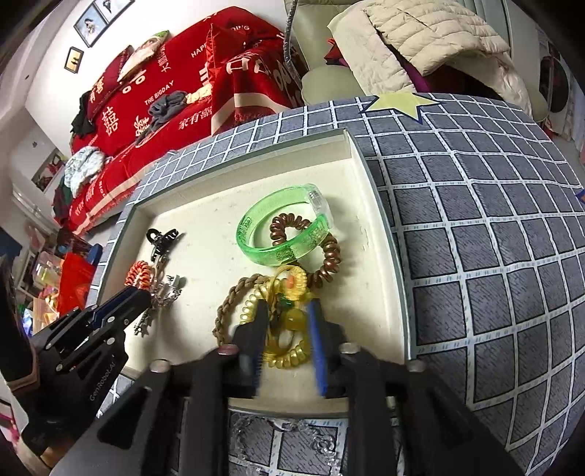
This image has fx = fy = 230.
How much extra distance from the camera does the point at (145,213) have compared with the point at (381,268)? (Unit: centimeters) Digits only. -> 14
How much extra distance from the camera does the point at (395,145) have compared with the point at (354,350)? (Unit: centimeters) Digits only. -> 12
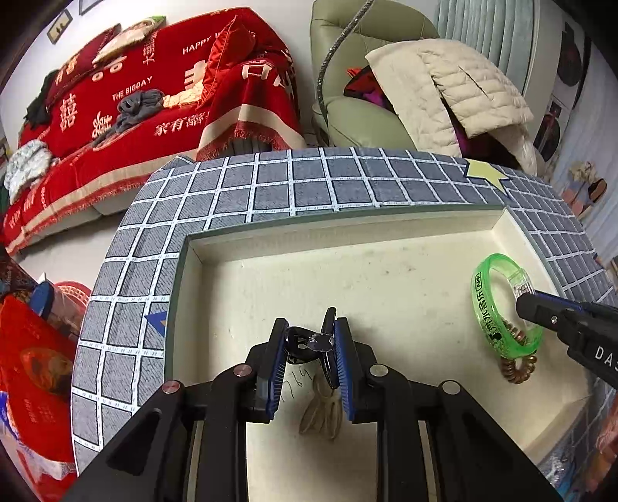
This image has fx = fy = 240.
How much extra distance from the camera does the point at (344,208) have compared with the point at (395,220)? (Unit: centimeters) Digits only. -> 4
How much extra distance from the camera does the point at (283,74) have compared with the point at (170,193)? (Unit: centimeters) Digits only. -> 41
